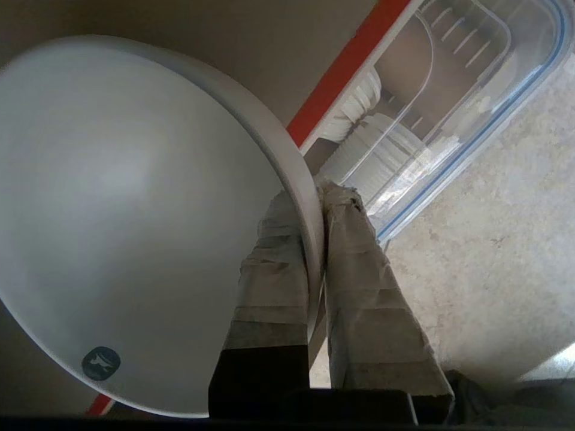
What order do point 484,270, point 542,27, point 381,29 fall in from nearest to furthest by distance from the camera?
point 381,29
point 542,27
point 484,270

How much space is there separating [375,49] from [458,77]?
19.6 centimetres

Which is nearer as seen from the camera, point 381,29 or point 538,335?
point 381,29

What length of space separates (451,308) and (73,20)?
2.088 ft

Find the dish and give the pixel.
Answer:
[106, 210]

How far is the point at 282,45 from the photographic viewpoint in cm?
15.3

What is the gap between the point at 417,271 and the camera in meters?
0.627

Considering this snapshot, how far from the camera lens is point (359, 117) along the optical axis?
1.077 ft

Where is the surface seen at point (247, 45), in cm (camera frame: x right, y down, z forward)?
(-1.6, -6.9, 15.6)

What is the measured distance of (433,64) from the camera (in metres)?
0.307

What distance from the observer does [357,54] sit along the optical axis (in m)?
0.146

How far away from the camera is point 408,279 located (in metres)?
0.639

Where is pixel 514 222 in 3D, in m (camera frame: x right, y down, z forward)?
(0.328, 0.010, 0.560)

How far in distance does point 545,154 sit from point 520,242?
132mm

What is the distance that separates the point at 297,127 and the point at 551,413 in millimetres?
643

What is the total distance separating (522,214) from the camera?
55.4 cm

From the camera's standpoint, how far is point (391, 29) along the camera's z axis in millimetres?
141

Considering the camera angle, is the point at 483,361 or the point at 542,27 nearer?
the point at 542,27
